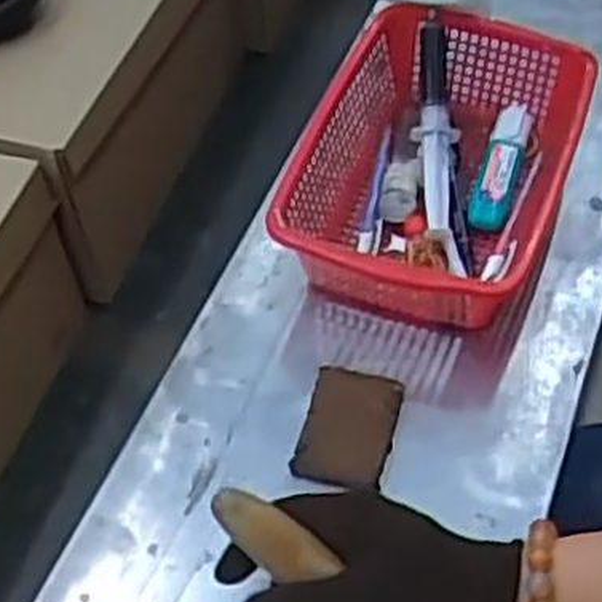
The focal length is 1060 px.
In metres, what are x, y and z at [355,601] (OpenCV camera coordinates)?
(0.024, 0.134, 0.470)

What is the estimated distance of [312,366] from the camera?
0.61 m

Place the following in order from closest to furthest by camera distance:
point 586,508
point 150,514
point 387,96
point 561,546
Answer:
point 561,546 → point 150,514 → point 586,508 → point 387,96

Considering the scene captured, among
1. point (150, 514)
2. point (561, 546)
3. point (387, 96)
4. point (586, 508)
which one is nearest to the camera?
point (561, 546)

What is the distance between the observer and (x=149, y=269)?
698 millimetres

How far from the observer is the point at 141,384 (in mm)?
646

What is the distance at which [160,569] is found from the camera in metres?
0.54

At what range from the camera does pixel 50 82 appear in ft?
2.20

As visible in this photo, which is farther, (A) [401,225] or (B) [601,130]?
(B) [601,130]

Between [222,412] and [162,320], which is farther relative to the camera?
[162,320]

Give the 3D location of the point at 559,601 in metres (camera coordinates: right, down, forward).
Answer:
(0.110, 0.128, 0.443)

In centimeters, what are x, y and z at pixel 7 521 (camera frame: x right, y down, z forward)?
(-16.2, 12.2, 59.9)

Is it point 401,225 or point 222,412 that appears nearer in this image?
point 222,412

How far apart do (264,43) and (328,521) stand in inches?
18.18

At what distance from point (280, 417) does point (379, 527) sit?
126mm

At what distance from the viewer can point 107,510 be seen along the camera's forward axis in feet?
1.83

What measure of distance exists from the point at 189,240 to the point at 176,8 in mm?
149

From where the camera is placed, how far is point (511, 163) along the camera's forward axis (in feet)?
2.20

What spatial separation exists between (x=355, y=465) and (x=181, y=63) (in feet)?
1.01

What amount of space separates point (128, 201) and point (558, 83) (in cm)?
28.8

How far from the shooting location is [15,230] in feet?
1.86

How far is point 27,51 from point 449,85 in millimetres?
274

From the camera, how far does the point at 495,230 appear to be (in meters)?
0.66
